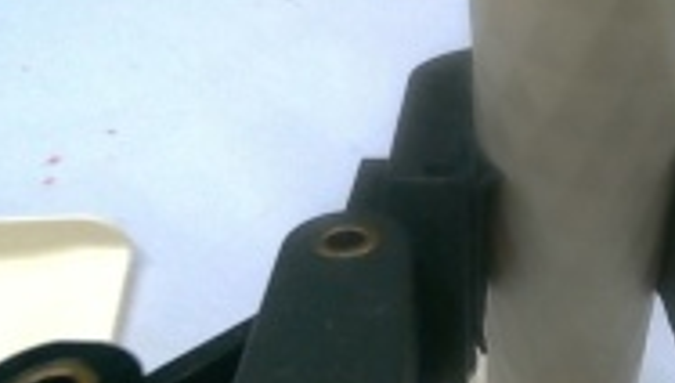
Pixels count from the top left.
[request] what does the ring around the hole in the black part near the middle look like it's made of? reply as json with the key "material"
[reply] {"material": "metal"}
[request] Between the spot at x=601, y=27 and the spot at pixel x=665, y=240, which is nearer the lens?
[reply] The spot at x=601, y=27
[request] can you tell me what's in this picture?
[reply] a close-up of black gripper parts next to a thick greyish cylindrical object, with a cream-coloured item with a rounded corner at the left, against a pale surface with a few small reddish specks.
[request] Which is farther away in this picture, the spot at pixel x=84, y=308 or the spot at pixel x=499, y=214?
[reply] The spot at pixel x=84, y=308
[request] In this image, which is closer: the spot at pixel x=615, y=193 or the spot at pixel x=373, y=23?
[reply] The spot at pixel x=615, y=193
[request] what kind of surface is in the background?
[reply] a plain, pale bluish-white surface
